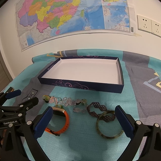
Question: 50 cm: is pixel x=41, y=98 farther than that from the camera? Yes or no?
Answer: no

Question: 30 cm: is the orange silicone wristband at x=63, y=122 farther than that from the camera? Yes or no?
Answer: no

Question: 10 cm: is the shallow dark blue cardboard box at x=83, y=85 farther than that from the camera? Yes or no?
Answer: yes

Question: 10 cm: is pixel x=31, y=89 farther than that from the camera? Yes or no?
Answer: yes

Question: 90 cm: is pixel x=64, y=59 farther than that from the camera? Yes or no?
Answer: no

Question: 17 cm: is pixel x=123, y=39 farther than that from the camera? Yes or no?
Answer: yes

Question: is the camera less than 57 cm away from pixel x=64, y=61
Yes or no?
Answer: yes

